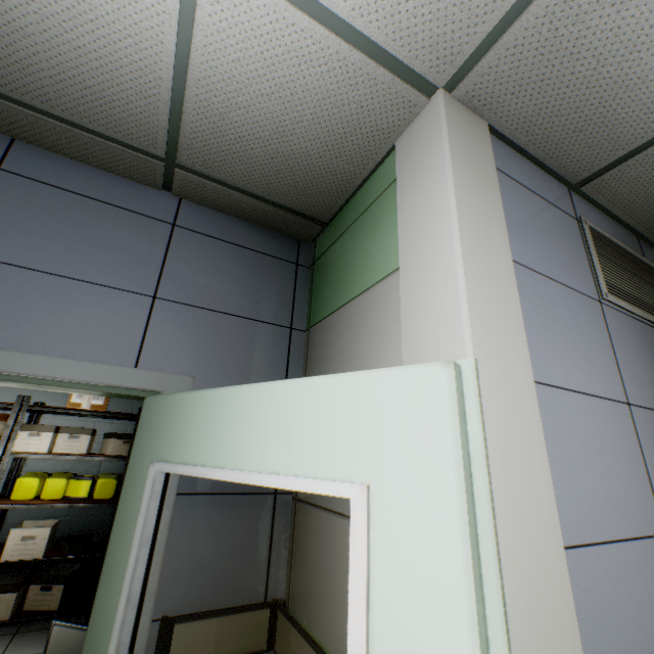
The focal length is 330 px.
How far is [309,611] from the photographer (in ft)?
4.77

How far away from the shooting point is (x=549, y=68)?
50.5 inches

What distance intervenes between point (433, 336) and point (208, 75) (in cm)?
141

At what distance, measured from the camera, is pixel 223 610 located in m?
1.51

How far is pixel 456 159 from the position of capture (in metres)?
1.26

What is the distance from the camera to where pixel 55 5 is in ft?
3.85

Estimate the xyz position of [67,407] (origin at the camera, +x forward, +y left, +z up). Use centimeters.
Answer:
(381, 302, -94)

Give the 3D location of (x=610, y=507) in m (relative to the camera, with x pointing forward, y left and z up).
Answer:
(1.12, -0.97, -0.62)

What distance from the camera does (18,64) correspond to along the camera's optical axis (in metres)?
1.37

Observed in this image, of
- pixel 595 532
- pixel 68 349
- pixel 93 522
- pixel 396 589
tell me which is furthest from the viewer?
pixel 93 522

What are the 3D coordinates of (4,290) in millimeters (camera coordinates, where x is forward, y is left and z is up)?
(1502, 1481, 167)

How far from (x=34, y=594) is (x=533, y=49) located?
19.0 feet

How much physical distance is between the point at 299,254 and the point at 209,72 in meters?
1.18

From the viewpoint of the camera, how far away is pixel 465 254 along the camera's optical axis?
3.60 ft

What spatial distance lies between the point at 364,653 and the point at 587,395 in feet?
3.89

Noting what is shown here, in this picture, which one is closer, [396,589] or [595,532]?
[396,589]

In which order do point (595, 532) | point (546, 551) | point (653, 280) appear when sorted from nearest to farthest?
1. point (546, 551)
2. point (595, 532)
3. point (653, 280)

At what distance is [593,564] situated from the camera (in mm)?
991

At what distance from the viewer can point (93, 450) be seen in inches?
174

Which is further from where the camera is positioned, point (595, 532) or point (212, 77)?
point (212, 77)

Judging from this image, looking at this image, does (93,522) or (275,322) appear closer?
(275,322)

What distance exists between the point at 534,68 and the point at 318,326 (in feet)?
5.02

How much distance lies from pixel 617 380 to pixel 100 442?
5492mm
